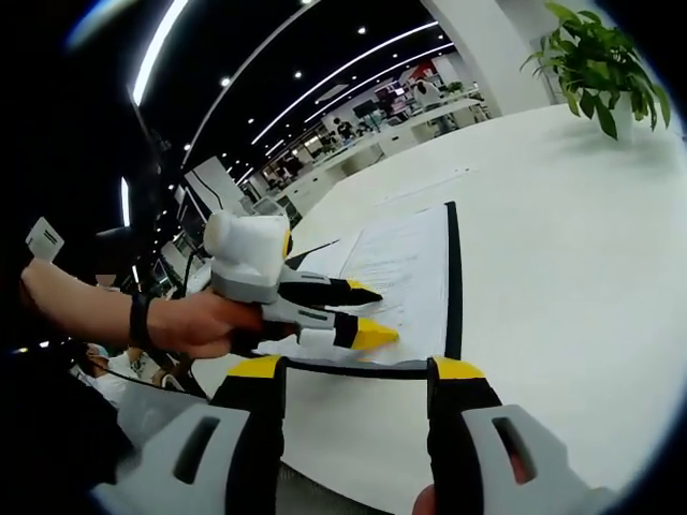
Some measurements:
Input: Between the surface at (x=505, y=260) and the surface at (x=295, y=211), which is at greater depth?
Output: Comparing how far the surface at (x=505, y=260) and the surface at (x=295, y=211) are from the camera, the farther is the surface at (x=295, y=211).
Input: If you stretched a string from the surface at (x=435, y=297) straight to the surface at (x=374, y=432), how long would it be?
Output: Going straight from the surface at (x=435, y=297) to the surface at (x=374, y=432) covers 0.5 feet.
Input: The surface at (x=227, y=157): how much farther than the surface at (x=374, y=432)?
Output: The depth of the surface at (x=227, y=157) exceeds that of the surface at (x=374, y=432) by 14.5 feet.
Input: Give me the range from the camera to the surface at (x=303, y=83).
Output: From the lens, the surface at (x=303, y=83) is about 12.2 feet away.
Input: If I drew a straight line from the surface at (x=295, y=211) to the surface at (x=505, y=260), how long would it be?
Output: The vector from the surface at (x=295, y=211) to the surface at (x=505, y=260) has a length of 11.0 feet.
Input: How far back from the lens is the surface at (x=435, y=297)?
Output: The depth of the surface at (x=435, y=297) is 0.8 feet.
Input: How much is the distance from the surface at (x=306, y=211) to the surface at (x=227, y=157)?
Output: The segment joining the surface at (x=306, y=211) and the surface at (x=227, y=157) has a length of 11.4 feet.
